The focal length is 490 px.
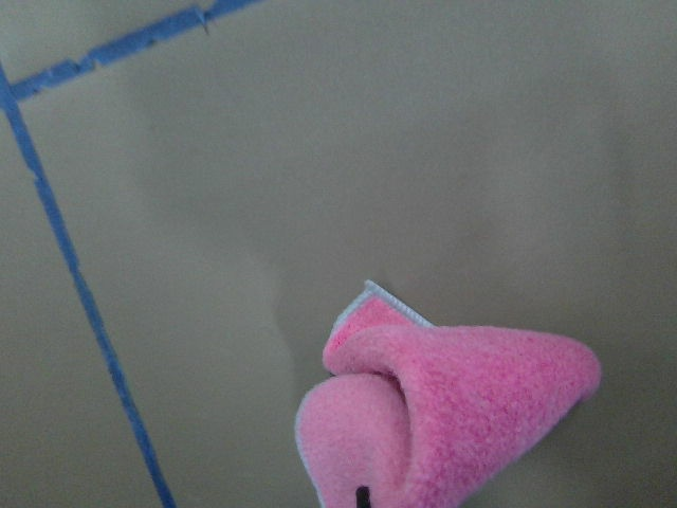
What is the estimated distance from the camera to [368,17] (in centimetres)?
23.2

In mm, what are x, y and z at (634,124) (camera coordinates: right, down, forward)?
(133, -58, 221)

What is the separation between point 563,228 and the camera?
0.24m

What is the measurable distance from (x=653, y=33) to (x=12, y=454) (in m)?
0.46

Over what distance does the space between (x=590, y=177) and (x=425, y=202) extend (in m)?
0.08

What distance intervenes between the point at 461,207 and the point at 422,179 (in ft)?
0.08

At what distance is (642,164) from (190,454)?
11.85 inches

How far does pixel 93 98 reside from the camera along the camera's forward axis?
26.8 centimetres

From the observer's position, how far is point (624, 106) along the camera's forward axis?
22.0cm

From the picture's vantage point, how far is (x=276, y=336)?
280 millimetres

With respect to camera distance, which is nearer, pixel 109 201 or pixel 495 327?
pixel 495 327

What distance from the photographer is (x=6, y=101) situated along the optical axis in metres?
0.28

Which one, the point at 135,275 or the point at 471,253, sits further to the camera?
the point at 135,275

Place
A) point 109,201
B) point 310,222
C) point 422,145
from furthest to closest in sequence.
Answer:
point 109,201 → point 310,222 → point 422,145

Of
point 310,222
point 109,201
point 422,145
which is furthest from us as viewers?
point 109,201

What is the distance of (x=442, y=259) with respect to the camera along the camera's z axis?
25.2 cm

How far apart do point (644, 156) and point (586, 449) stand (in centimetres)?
15.4

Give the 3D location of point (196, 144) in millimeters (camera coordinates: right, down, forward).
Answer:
(-77, -58, 263)

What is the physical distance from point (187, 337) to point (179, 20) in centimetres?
17.4

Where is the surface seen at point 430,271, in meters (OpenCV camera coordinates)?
(0.047, 0.010, 0.254)

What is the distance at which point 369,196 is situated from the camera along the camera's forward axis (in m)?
0.25

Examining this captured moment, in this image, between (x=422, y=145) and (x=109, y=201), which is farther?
(x=109, y=201)

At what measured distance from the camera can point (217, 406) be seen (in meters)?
0.30
